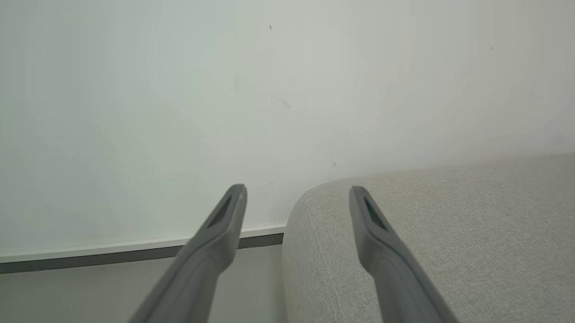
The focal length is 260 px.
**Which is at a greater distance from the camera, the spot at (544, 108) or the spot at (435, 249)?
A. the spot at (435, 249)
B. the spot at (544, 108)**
B

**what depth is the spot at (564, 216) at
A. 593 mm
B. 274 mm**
B

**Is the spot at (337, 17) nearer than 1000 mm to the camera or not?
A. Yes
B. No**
A

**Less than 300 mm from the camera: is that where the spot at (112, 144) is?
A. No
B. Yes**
A

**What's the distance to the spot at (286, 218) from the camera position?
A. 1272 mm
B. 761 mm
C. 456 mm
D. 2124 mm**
B

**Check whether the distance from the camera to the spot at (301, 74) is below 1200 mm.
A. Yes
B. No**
A

